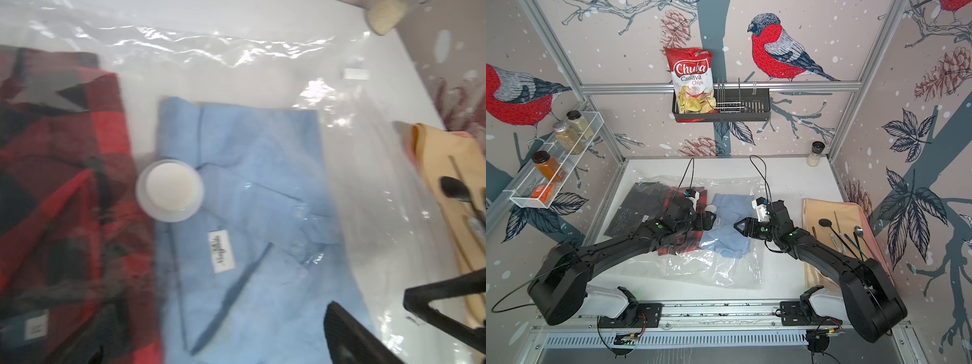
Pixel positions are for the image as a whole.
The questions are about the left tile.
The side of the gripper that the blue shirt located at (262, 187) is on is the right.
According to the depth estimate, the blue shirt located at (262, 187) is 233 millimeters from the camera.
